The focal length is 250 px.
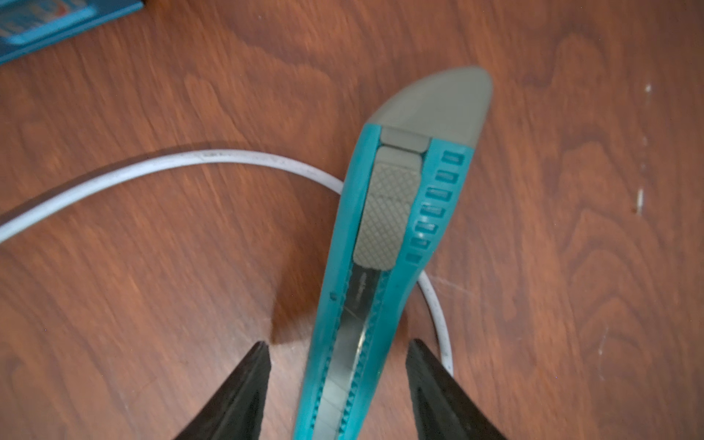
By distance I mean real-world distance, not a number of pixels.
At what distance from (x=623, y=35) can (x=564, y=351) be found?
111 mm

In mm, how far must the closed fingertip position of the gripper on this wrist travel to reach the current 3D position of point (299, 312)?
23

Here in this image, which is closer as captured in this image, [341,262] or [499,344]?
[341,262]

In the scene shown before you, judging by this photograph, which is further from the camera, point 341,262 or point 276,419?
point 276,419

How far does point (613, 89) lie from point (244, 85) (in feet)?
0.421

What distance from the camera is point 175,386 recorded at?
11.0 centimetres

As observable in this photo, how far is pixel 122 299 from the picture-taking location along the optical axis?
0.103 meters

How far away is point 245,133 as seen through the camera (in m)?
0.090

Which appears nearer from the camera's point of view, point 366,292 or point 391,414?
point 366,292

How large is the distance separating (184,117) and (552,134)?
13.3 cm

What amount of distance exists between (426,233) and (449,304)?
4.6 centimetres

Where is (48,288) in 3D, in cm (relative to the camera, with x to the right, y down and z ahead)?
(-12.2, 2.8, 10.3)

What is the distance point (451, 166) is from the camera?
0.066 m

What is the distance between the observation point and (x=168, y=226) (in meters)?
0.097

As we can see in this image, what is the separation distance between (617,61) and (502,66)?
3.8 centimetres

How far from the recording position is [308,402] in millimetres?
90

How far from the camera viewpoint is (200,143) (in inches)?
3.59

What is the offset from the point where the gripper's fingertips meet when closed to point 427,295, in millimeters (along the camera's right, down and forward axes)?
(34, -21, 3)

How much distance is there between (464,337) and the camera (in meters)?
0.103

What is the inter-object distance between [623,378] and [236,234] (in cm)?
17.1

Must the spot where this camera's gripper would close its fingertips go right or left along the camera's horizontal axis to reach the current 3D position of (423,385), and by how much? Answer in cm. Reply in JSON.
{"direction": "right", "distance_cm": 2.6}

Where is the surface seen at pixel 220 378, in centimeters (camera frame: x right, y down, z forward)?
(-5.3, 6.7, 10.9)

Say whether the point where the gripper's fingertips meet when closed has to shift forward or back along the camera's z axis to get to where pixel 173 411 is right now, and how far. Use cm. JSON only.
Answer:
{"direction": "forward", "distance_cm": 1.7}

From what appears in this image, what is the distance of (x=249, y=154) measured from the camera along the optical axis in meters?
0.090

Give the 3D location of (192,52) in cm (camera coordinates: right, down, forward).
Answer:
(-5.2, -5.3, 8.6)
